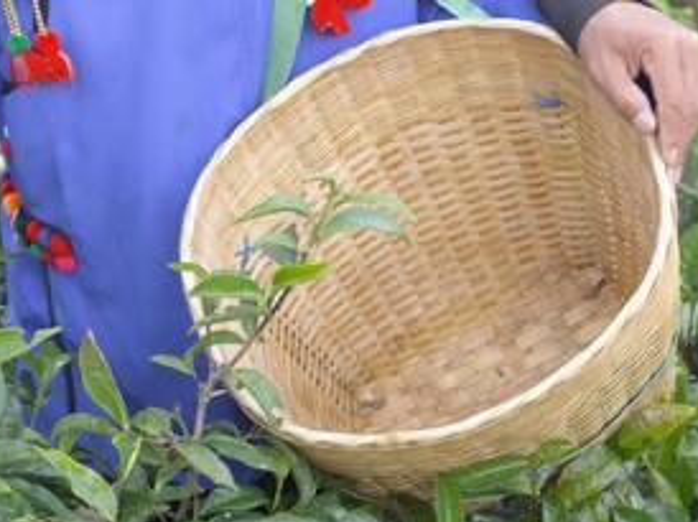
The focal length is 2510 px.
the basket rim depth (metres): 1.45
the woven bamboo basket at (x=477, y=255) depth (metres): 1.90
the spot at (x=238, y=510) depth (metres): 1.49
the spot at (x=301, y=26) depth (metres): 1.65
